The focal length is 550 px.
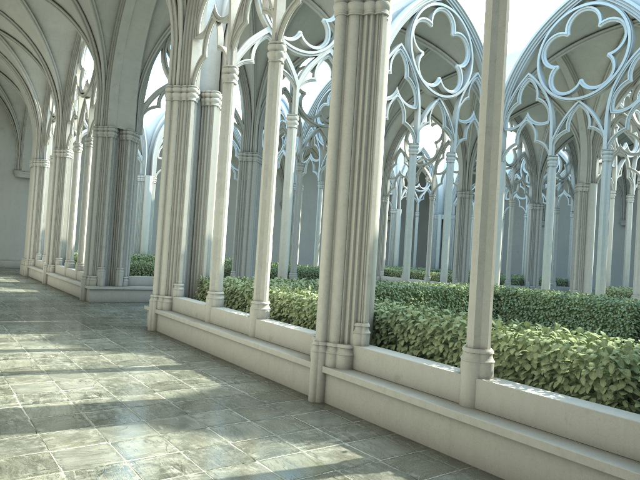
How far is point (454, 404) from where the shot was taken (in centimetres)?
427

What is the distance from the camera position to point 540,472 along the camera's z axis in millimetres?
3552

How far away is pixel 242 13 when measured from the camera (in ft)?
25.5

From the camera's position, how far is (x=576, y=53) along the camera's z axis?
621 inches

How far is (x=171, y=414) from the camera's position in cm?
472

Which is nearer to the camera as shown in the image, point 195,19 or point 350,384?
point 350,384

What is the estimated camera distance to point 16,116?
22706 mm

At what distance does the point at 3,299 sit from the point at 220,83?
690 centimetres

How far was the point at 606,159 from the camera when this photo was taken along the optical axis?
39.3 ft

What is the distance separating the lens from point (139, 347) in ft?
25.0

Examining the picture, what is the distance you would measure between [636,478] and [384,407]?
2.06 meters

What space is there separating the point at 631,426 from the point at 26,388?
16.5 feet

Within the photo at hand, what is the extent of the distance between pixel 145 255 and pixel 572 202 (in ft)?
62.1

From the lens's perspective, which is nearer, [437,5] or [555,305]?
[555,305]

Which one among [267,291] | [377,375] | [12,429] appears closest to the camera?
[12,429]

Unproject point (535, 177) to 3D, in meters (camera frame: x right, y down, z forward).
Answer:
(9.10, -2.63, 23.44)

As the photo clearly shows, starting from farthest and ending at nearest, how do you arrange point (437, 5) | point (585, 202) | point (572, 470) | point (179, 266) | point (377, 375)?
point (585, 202) > point (437, 5) > point (179, 266) > point (377, 375) > point (572, 470)

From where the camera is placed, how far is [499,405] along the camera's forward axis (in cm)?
400

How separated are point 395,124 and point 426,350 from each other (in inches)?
763

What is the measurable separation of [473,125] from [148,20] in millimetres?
12028

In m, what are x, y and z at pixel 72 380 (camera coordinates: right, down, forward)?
(-2.51, 1.43, 5.62)

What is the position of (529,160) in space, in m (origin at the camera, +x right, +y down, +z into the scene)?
(8.77, -3.32, 23.26)

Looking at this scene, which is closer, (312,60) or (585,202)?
(312,60)
